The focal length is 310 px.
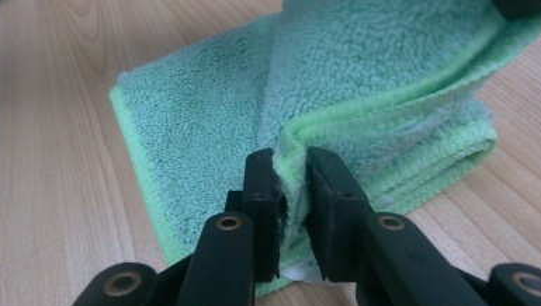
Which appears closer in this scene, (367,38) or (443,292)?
(443,292)

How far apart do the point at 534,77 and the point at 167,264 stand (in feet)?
0.536

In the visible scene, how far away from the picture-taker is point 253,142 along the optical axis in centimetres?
11.0

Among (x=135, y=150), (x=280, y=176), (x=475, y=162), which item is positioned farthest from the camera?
(x=135, y=150)

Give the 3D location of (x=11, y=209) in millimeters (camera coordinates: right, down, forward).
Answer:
(-125, 28, 143)

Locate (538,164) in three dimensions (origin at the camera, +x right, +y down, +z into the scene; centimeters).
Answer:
(9.7, 0.4, 11.2)

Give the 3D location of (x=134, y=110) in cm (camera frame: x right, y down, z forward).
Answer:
(-6.3, -2.0, 14.0)

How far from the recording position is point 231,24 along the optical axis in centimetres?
18.9

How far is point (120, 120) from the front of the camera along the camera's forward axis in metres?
0.157

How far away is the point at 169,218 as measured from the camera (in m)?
0.106

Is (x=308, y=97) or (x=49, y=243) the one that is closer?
(x=308, y=97)

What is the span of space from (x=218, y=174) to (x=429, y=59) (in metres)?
0.075

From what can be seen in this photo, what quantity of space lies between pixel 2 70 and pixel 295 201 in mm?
244

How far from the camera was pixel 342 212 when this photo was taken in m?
0.067

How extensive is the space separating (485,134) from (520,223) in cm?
3.9

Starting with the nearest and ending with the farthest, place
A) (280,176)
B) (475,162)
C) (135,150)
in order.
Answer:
(280,176) < (475,162) < (135,150)

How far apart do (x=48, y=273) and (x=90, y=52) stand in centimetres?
14.4

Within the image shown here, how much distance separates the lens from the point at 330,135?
0.092m

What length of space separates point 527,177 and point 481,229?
0.028m

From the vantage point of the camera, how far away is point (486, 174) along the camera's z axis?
11.3 cm

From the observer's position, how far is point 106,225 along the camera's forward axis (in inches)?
5.12

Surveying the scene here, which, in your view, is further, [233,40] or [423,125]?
[233,40]

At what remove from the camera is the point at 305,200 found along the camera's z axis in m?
0.085
